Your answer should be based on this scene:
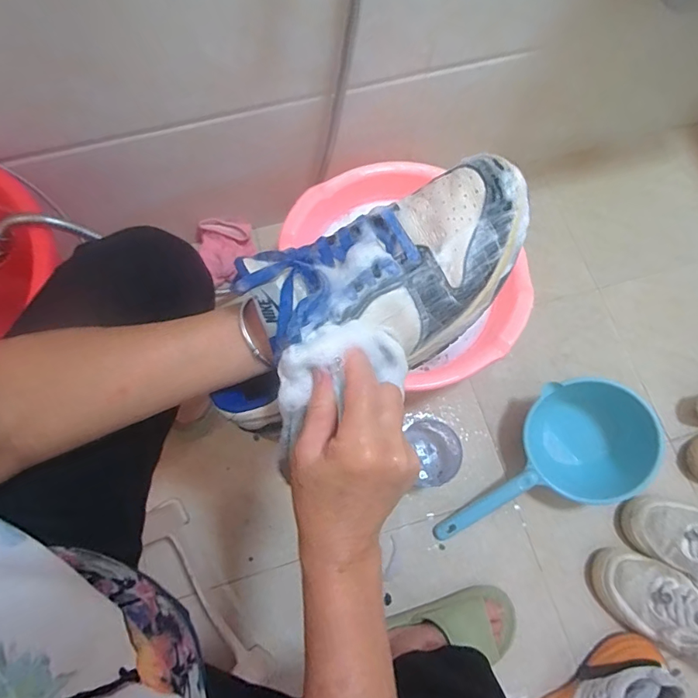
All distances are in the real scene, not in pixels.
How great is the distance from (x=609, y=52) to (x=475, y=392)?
0.565 metres

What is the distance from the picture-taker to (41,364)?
303 mm

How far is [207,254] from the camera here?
2.842 ft

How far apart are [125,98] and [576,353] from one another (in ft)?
2.656

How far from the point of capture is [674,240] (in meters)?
0.928

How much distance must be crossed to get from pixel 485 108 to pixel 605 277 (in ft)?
1.305

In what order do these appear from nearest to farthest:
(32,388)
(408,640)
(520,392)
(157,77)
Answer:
(32,388)
(157,77)
(408,640)
(520,392)

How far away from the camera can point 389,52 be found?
0.628 metres

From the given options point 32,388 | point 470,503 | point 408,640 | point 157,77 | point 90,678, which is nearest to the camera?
point 90,678

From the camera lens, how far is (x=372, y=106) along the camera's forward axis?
27.61 inches

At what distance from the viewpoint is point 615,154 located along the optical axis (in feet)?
3.237

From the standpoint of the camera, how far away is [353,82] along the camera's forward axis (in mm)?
649

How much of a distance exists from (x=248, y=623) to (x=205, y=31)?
2.623 feet

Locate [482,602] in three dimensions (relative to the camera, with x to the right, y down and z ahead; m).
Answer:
(0.197, 0.376, 0.692)

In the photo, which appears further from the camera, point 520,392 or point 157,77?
point 520,392

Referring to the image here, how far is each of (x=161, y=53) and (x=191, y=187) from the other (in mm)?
235

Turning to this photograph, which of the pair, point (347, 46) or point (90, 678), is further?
point (347, 46)

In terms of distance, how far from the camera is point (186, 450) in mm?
776

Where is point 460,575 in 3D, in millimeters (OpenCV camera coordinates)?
(177, 360, 740)

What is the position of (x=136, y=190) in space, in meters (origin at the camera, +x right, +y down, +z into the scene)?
(-0.332, -0.248, 0.730)

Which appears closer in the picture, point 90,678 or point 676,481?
point 90,678

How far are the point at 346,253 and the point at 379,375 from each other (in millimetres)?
87

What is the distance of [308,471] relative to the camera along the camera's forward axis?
27.7cm
